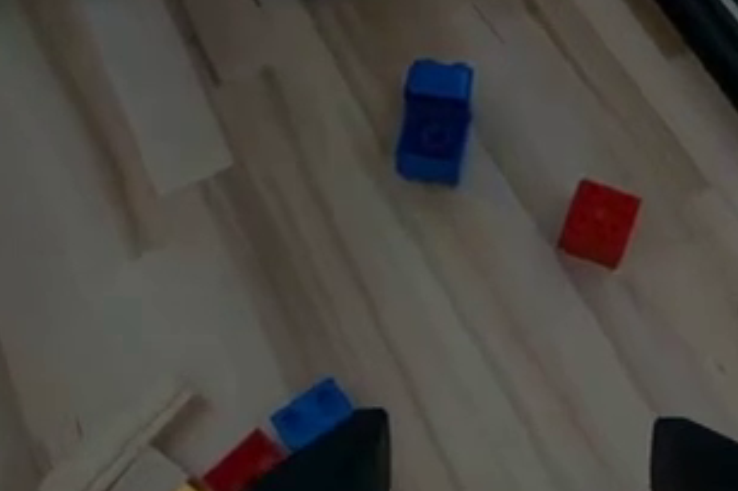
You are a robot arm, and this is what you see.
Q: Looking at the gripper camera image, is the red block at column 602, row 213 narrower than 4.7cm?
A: Yes
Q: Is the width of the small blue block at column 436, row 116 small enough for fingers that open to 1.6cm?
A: No
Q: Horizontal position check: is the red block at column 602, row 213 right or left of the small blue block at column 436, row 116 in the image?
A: Right
